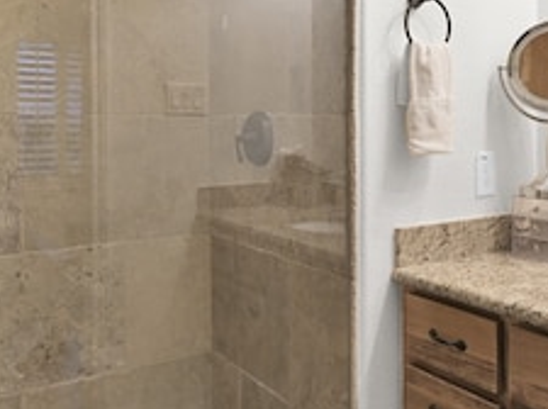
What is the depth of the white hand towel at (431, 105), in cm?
162.7
